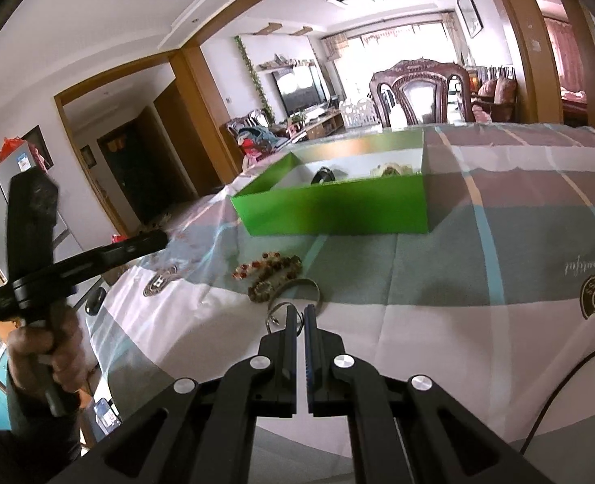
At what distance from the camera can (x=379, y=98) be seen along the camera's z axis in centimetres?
93.0

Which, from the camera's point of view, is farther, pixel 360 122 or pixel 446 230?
pixel 360 122

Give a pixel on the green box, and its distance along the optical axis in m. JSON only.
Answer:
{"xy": [334, 206], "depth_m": 0.296}

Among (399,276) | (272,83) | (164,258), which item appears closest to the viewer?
(399,276)

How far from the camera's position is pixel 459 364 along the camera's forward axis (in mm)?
134

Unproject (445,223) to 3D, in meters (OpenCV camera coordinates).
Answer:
(0.176, -0.024, 0.261)

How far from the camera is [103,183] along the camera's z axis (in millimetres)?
3432

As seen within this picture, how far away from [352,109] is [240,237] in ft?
16.133

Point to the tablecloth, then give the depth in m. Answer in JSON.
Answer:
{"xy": [427, 310], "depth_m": 0.184}

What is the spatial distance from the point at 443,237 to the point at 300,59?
5.620 metres

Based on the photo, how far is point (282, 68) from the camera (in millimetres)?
3928

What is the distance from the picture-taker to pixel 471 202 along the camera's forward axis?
0.889 feet

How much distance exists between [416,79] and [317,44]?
221.86 inches

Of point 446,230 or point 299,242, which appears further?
point 299,242

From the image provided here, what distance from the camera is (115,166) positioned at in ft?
11.795

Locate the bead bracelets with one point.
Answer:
(271,271)

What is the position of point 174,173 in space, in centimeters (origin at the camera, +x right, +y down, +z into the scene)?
(-227.0, -127.8, 410.4)

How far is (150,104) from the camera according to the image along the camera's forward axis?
3357mm

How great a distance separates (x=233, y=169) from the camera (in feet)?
10.988

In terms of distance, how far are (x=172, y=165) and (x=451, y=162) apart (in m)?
4.627
